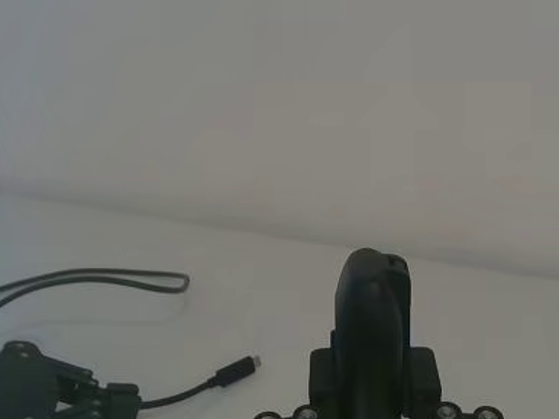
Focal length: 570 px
**Question:** Which lies at a shorter distance from the camera: the spot at (204, 166) or the spot at (482, 132)? Use a full sentence.
**Answer:** Comparing the spot at (204, 166) with the spot at (482, 132), the nearer to the camera is the spot at (482, 132).

**Question:** Which lies at a shorter distance from the camera: the spot at (462, 393) or the spot at (558, 164)? Use a full sentence.
**Answer:** Comparing the spot at (462, 393) with the spot at (558, 164), the nearer to the camera is the spot at (462, 393).

**Question:** Which lies at a shorter distance from the camera: the spot at (435, 55) or the spot at (262, 125)? Use a full sentence.
**Answer:** Comparing the spot at (435, 55) with the spot at (262, 125), the nearer to the camera is the spot at (435, 55).

**Question:** 120 millimetres: is the spot at (325, 409) farther than that from the camera? Reply YES or NO.
**Answer:** YES

**Question:** In three-dimensional space, how far apart are the spot at (462, 393) and the spot at (325, 409)? Report lengths in mm. Use a full sentence.
**Answer:** Measured in 3D, the distance from the spot at (462, 393) to the spot at (325, 409) is 323 millimetres.

